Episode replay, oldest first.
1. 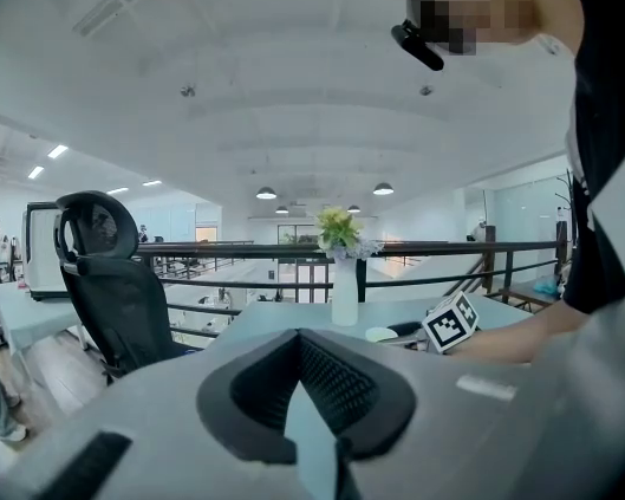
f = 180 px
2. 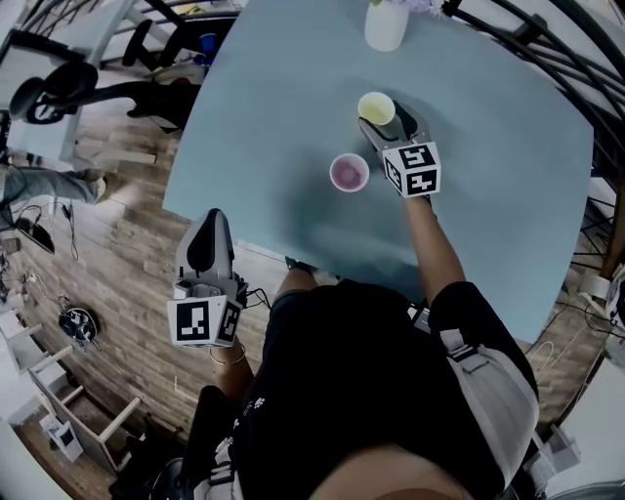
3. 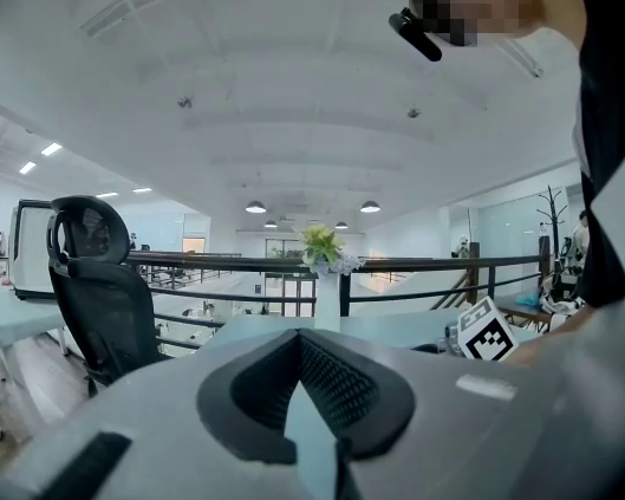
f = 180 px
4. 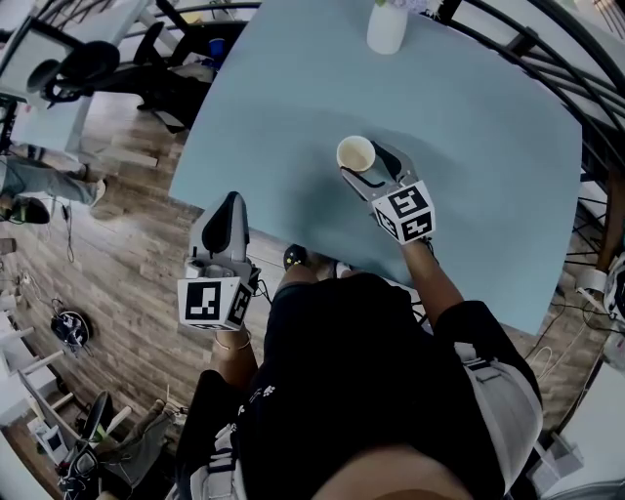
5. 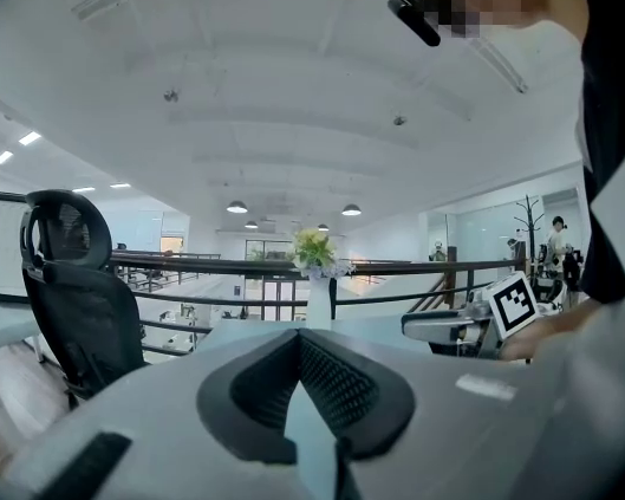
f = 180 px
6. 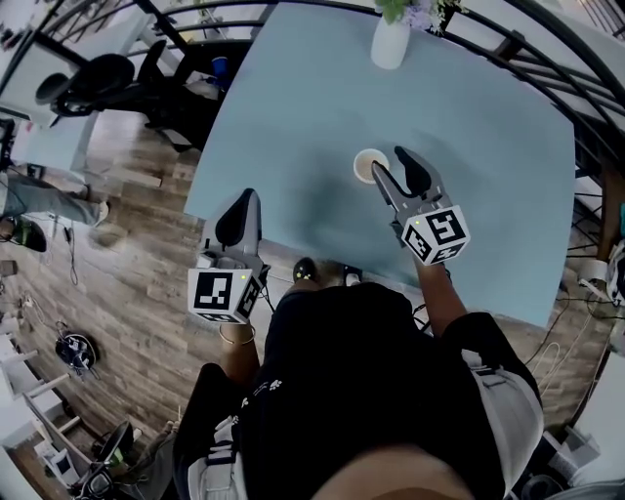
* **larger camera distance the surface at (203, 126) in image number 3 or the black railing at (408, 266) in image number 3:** surface at (203, 126) in image number 3
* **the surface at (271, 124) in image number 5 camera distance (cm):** 307
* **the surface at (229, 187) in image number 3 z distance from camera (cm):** 508
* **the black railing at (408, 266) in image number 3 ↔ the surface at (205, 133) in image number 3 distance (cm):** 441
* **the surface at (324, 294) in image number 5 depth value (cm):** 62
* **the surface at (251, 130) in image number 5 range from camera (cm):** 319
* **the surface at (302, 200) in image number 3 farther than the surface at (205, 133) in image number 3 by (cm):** 314
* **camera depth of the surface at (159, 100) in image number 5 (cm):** 188
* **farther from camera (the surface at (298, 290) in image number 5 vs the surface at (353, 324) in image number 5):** surface at (298, 290) in image number 5
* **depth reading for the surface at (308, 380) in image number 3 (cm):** 10
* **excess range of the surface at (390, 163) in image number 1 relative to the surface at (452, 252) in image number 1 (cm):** 394
